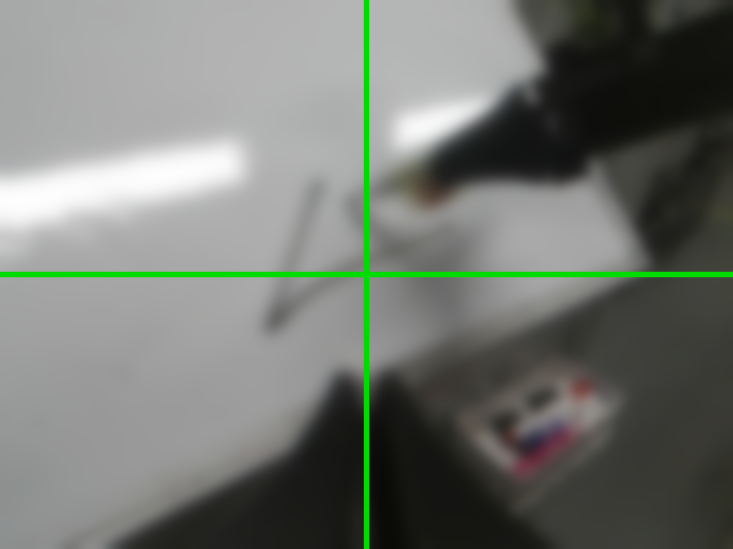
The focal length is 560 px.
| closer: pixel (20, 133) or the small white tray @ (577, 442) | pixel (20, 133) |
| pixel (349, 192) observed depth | 0.412 meters |
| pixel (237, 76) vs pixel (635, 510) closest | pixel (237, 76) |
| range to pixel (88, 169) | 0.316 meters |
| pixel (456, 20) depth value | 0.567 meters |
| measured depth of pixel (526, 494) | 0.524 meters |
